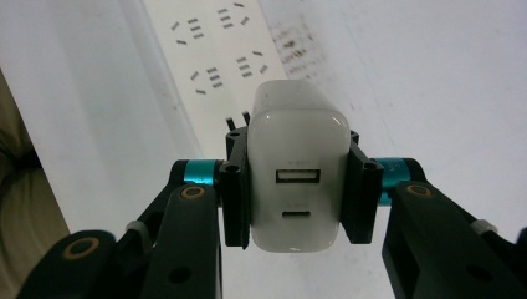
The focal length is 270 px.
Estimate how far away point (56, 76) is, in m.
0.23
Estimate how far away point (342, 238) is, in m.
0.26
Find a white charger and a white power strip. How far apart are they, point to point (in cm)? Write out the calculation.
White charger: at (298, 140), depth: about 8.6 cm
White power strip: at (216, 42), depth: about 21.6 cm
Gap across the image: about 9.5 cm
Depth gap = 21.6 - 8.6 = 13.0 cm
Total distance = sqrt(gap across the image^2 + depth gap^2) = sqrt(9.5^2 + 13.0^2) = 16.1 cm
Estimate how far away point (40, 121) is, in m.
0.23
